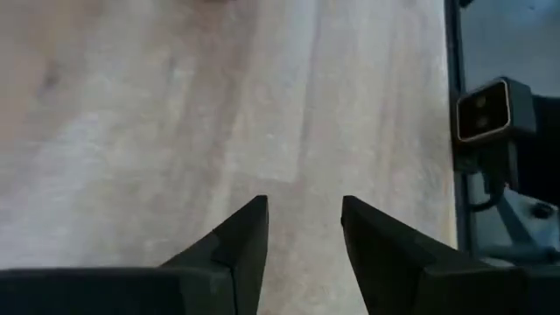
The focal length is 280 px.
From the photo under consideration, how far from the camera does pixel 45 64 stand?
0.613 feet

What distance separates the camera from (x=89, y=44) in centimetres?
19.8

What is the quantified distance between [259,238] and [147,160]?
13.3 centimetres

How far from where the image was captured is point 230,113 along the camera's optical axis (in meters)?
0.209

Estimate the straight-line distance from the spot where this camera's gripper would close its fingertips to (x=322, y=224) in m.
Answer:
0.097

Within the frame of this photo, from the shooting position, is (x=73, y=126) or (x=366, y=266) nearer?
(x=366, y=266)

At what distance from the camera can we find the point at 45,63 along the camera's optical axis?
0.187 meters

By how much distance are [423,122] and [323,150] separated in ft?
0.338

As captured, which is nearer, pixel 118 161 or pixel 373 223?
pixel 373 223

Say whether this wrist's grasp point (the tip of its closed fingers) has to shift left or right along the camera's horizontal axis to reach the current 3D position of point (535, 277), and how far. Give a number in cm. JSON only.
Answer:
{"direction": "right", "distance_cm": 2.2}

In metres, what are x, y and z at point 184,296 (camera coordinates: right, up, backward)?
(-0.012, -0.017, -0.034)

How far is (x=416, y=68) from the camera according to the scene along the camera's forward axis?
26.8cm

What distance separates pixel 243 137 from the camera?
0.675ft

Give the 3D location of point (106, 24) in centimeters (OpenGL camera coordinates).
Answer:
(-12.9, 10.0, -20.5)

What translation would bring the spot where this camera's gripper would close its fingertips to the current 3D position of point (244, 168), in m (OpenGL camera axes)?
(-0.037, 0.014, -0.090)

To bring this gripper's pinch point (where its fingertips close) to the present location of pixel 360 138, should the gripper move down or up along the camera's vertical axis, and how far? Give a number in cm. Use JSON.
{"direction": "up", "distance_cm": 3.7}

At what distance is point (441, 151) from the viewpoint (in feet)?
0.809

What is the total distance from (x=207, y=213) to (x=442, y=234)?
0.181m

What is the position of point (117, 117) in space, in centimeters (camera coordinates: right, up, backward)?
(-11.0, 2.9, -18.8)

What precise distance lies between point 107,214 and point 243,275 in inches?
5.66

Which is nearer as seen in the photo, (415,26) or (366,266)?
(366,266)

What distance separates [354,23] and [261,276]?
0.829ft

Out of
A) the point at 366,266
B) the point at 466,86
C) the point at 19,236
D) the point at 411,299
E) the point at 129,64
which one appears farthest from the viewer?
the point at 466,86

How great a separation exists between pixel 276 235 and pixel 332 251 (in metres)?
0.041

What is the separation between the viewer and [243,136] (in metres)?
0.206

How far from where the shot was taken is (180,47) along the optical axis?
8.45 inches

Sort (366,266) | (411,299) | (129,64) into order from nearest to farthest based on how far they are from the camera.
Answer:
(411,299) → (366,266) → (129,64)
